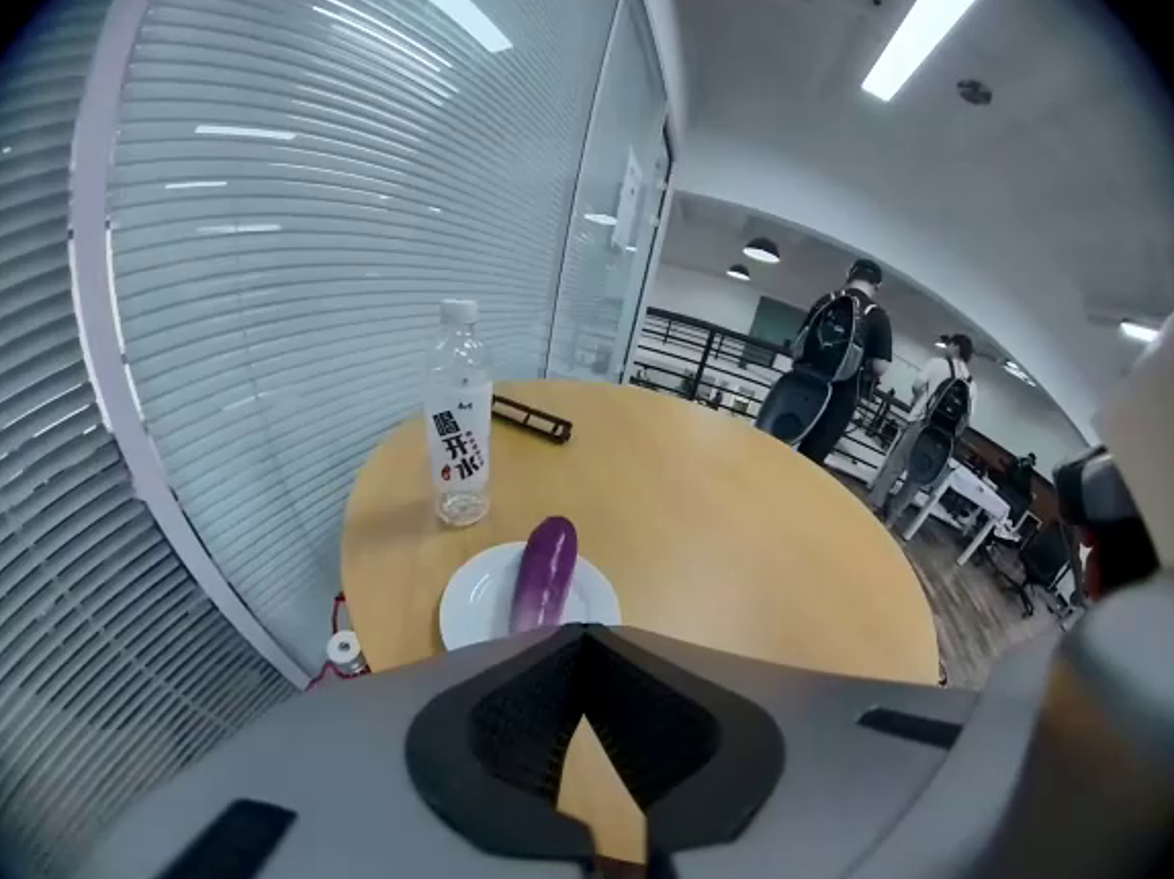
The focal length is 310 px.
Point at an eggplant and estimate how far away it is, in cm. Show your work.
Pixel: (540, 571)
Edges: (517, 570), (569, 581)
Size in the image = √((569 - 517)² + (581 - 570)²) = 53 px
True size ≈ 4.5 cm
Distance = focal length × true size / size in the image = 310 × 4.5 / 53 = 26.3 cm
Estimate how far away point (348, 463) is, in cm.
47.7
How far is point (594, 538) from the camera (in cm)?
35.3
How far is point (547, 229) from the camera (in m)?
0.804
